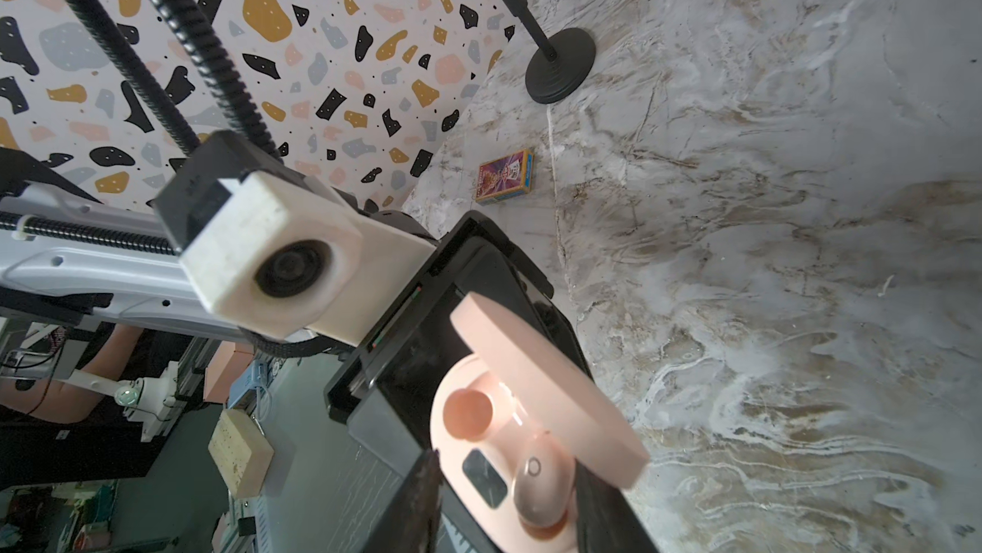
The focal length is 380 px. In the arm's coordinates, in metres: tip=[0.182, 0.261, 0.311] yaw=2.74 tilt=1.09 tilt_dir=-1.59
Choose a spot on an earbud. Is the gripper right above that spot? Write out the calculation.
Earbud: pixel (544, 479)
Spot straight below the gripper: (529, 468)
Error right in the image ≈ 0.003 m
Error up in the image ≈ -0.003 m
Image right, in the arm's axes = (cos(yaw), sin(yaw)) = (cos(2.74), sin(2.74)) = (-0.920, 0.391)
Image up, in the arm's axes = (-sin(yaw), cos(yaw)) = (-0.391, -0.920)
Move = error right * image right + error up * image up = 0.003 * (-0.920, 0.391) + (-0.003) * (-0.391, -0.920) = (-0.002, 0.004) m
Goal = tip + move = (0.182, 0.261) + (-0.002, 0.004) = (0.180, 0.265) m
Length of the move = sqrt((-0.002)^2 + 0.004^2) = 0.004 m
Lined up (within 0.02 m)? 0.004 < 0.02, so yes
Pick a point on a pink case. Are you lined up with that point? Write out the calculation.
Pink case: pixel (540, 393)
Spot straight below the gripper: (529, 468)
Error right in the image ≈ 0.017 m
Error up in the image ≈ 0.014 m
Image right, in the arm's axes = (cos(yaw), sin(yaw)) = (cos(2.74), sin(2.74)) = (-0.920, 0.391)
Image up, in the arm's axes = (-sin(yaw), cos(yaw)) = (-0.391, -0.920)
Move = error right * image right + error up * image up = 0.017 * (-0.920, 0.391) + 0.014 * (-0.391, -0.920) = (-0.021, -0.006) m
Goal = tip + move = (0.182, 0.261) + (-0.021, -0.006) = (0.161, 0.255) m
Length of the move = sqrt((-0.021)^2 + (-0.006)^2) = 0.022 m
Lined up (within 0.02 m)? 0.022 >= 0.02, so no
